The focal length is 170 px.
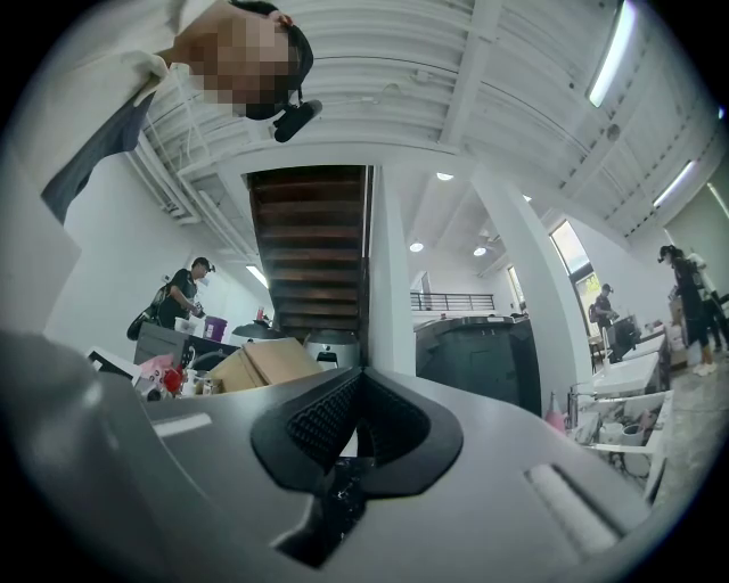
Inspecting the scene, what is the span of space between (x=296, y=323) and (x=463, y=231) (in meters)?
3.677

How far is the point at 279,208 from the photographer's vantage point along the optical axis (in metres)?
1.627

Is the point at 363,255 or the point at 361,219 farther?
the point at 363,255

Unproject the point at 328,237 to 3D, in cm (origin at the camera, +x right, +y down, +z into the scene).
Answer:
(-40.1, -54.0, 180.7)

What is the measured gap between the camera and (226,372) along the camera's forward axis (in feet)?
1.319

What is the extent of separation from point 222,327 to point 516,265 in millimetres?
2020

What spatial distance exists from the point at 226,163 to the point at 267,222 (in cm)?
76.6

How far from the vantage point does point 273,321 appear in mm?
2368

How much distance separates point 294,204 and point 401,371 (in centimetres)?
181.1

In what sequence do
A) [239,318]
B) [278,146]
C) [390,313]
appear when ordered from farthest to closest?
[239,318] > [278,146] > [390,313]

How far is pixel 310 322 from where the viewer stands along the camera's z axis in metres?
2.465

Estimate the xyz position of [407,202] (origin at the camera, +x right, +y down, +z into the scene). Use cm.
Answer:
(74.1, -151.1, 283.2)

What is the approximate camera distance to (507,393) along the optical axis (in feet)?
2.151

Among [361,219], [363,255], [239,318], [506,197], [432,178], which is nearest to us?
[506,197]

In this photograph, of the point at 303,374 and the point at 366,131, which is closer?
the point at 303,374

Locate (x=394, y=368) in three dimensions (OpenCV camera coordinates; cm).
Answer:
(12.1, 33.9, 67.1)

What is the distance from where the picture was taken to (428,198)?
106.96 inches

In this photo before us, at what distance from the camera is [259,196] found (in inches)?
61.13

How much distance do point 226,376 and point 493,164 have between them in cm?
213.8

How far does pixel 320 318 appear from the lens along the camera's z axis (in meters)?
2.467

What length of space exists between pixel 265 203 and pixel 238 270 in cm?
179.7

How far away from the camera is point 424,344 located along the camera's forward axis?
852 mm

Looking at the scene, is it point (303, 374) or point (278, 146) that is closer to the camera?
point (303, 374)
